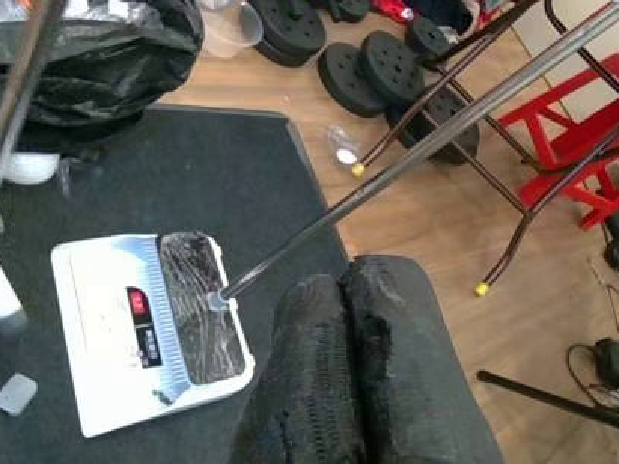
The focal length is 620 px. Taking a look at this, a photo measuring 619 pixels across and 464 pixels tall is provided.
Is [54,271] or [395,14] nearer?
[54,271]

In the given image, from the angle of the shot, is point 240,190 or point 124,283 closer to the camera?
point 124,283

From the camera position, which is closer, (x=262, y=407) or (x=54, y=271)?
(x=262, y=407)

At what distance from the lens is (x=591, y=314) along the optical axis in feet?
5.329

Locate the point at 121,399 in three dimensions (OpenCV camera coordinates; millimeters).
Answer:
(-237, 210, 781)

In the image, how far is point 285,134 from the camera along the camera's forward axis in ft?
3.949

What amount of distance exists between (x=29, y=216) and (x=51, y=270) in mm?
81

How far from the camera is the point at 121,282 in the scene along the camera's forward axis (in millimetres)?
846

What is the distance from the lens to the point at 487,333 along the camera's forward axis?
131.9 centimetres

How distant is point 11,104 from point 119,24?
0.381 m

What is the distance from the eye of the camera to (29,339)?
2.472ft

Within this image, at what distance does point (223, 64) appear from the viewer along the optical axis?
1.196 meters

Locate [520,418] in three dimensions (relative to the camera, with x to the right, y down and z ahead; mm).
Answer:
(435, 380, 1272)

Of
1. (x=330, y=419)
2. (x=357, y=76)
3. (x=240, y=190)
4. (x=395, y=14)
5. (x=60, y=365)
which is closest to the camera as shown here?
(x=330, y=419)

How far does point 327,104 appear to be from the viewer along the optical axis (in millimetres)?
1343

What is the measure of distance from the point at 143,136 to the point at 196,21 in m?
0.220

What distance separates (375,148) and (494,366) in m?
0.521

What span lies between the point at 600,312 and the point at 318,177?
37.22 inches

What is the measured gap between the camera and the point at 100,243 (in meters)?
0.844

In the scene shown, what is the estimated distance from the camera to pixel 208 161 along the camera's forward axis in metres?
1.046

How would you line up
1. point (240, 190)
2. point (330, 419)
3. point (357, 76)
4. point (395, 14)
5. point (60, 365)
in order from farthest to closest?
1. point (395, 14)
2. point (357, 76)
3. point (240, 190)
4. point (60, 365)
5. point (330, 419)

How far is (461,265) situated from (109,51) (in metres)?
0.907

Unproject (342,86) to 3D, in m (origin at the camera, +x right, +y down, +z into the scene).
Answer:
(0.077, -0.331, 1.349)
